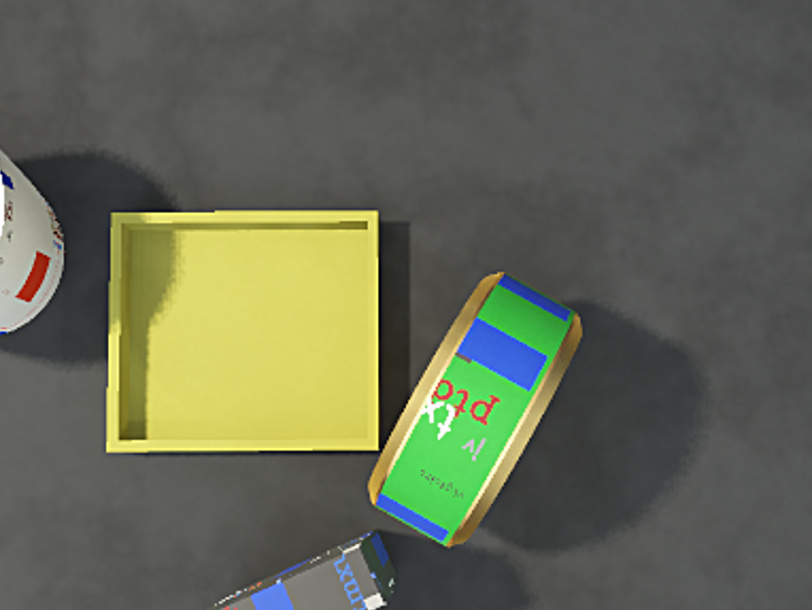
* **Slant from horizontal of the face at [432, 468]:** 33 degrees
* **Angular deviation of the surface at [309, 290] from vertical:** 90 degrees
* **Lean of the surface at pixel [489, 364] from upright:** 76 degrees
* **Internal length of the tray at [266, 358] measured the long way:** 8.7 centimetres
